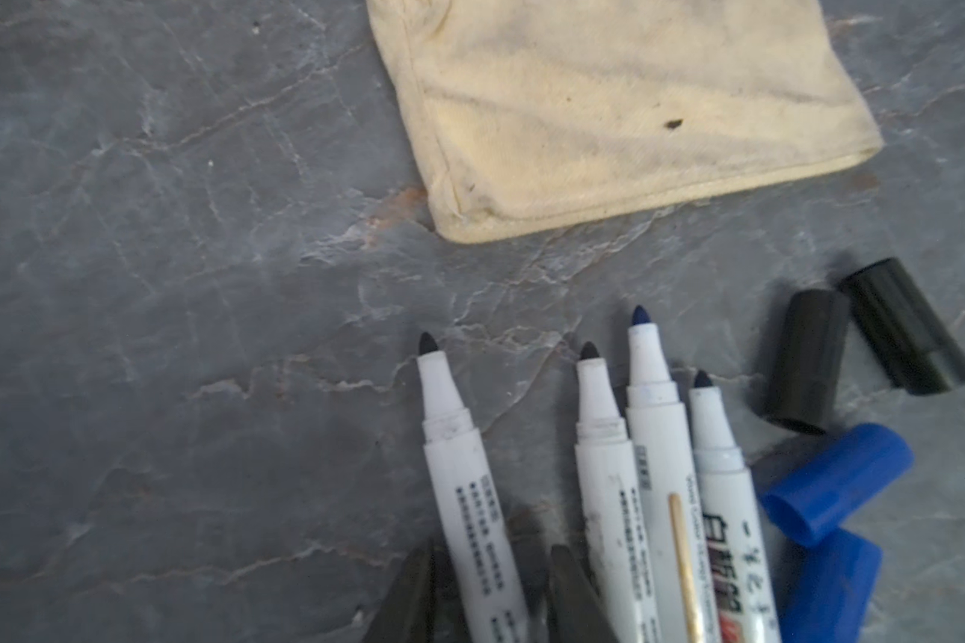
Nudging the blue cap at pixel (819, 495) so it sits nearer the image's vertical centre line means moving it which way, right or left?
left

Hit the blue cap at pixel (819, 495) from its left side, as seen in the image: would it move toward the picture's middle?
no

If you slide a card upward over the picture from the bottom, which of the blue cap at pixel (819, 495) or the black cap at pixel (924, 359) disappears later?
the black cap

